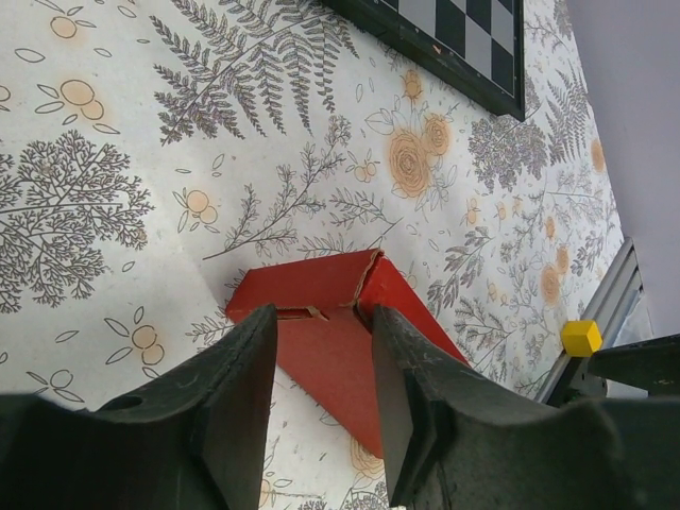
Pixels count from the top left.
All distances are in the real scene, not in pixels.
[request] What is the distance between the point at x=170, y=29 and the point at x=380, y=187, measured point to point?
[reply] 14.2 centimetres
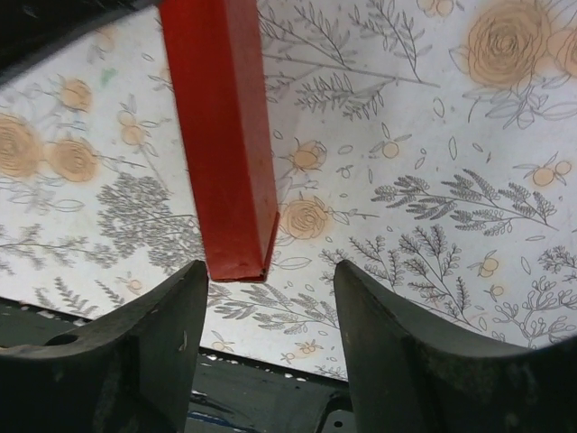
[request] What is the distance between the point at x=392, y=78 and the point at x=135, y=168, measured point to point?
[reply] 15.8 centimetres
